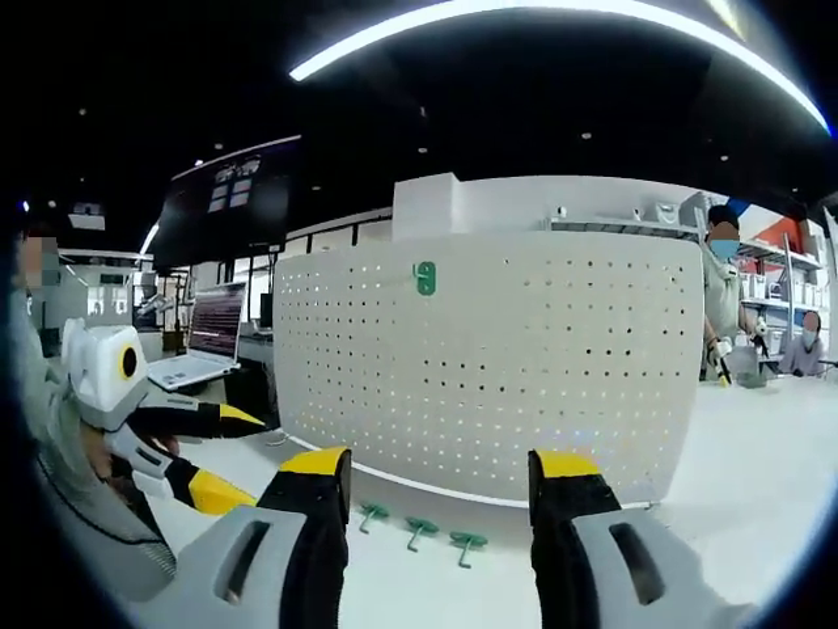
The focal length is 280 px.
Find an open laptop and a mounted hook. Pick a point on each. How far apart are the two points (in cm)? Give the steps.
Open laptop: at (203, 341), depth ≈ 66.2 cm
Mounted hook: at (424, 277), depth ≈ 36.1 cm
Gap in the image plane ≈ 73.4 cm
Depth gap = 66.2 - 36.1 = 30.1 cm
Total distance = √(gap in the image plane² + depth gap²) = √(73.4² + 30.1²) = 79.3 cm
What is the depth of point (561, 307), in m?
0.298
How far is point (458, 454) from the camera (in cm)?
35.2
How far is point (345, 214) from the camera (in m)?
3.913
